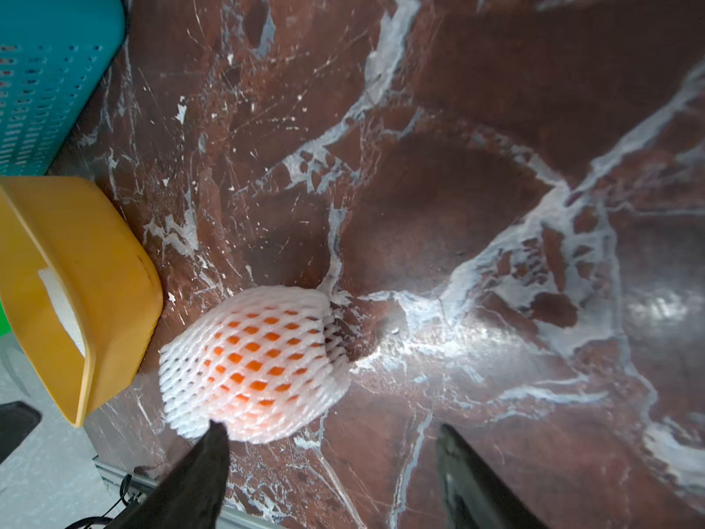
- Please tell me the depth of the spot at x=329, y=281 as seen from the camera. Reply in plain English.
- In this image, the depth of the spot at x=329, y=281 is roughly 15.9 cm.
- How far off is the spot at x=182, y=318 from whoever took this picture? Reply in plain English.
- The spot at x=182, y=318 appears at a camera distance of 24.5 cm.
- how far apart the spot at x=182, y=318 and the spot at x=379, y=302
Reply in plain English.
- The spot at x=182, y=318 and the spot at x=379, y=302 are 18.8 cm apart.
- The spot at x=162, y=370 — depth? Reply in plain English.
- From the viewpoint of this photo, the spot at x=162, y=370 is 14.8 cm away.
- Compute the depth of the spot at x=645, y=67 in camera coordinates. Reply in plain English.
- In this image, the depth of the spot at x=645, y=67 is roughly 8.8 cm.
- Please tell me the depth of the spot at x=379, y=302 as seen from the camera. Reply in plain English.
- The distance from the camera to the spot at x=379, y=302 is 14.9 cm.
